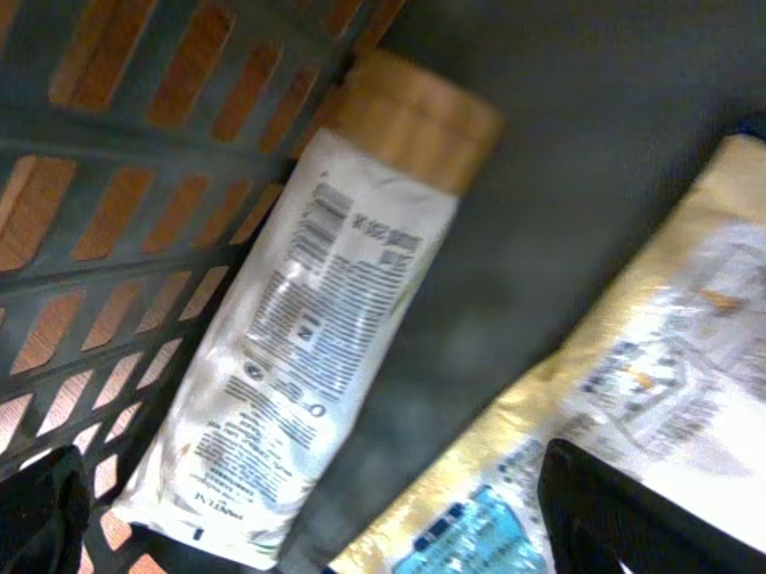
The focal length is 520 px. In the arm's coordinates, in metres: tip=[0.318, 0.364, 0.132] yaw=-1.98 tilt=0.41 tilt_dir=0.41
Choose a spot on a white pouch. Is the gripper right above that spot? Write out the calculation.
White pouch: pixel (316, 334)
Going straight down, the gripper lands at: (385, 357)
Error right in the picture ≈ -0.021 m
Error up in the picture ≈ 0.007 m
Picture right, in the arm's axes = (cos(yaw), sin(yaw)) = (cos(-1.98), sin(-1.98)) = (-0.398, -0.917)
Picture up, in the arm's axes = (-sin(yaw), cos(yaw)) = (0.917, -0.398)
Move = error right * picture right + error up * picture up = -0.021 * (-0.398, -0.917) + 0.007 * (0.917, -0.398) = (0.015, 0.016) m
New position = tip + move = (0.318, 0.364) + (0.015, 0.016) = (0.333, 0.380) m
Distance to move = sqrt(0.015^2 + 0.016^2) = 0.022 m
Lined up (within 0.02 m)? 0.022 >= 0.02, so no
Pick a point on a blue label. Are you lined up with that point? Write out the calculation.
Blue label: pixel (482, 536)
Going straight down, the gripper lands at: (385, 357)
Error right in the picture ≈ 0.035 m
Error up in the picture ≈ -0.071 m
Picture right, in the arm's axes = (cos(yaw), sin(yaw)) = (cos(-1.98), sin(-1.98)) = (-0.398, -0.917)
Picture up, in the arm's axes = (-sin(yaw), cos(yaw)) = (0.917, -0.398)
Move = error right * picture right + error up * picture up = 0.035 * (-0.398, -0.917) + (-0.071) * (0.917, -0.398) = (-0.079, -0.004) m
New position = tip + move = (0.318, 0.364) + (-0.079, -0.004) = (0.239, 0.360) m
Distance to move = sqrt((-0.079)^2 + (-0.004)^2) = 0.079 m
Lined up (within 0.02 m)? 0.079 >= 0.02, so no
